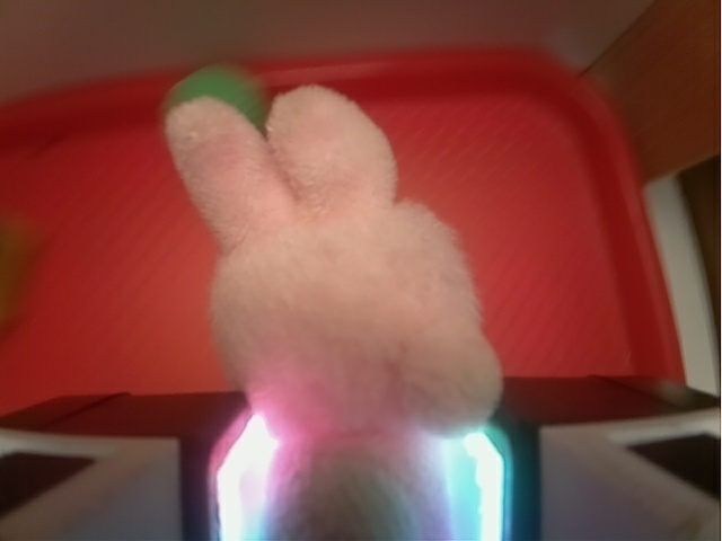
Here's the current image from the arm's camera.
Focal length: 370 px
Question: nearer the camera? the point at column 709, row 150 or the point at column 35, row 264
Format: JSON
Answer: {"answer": "point at column 709, row 150"}

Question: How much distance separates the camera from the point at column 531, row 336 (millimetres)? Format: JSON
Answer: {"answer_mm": 180}

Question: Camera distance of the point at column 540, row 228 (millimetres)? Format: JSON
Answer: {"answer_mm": 189}

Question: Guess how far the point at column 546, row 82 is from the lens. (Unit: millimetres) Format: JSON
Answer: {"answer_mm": 188}

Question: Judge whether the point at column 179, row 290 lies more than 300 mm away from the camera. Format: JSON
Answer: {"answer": false}

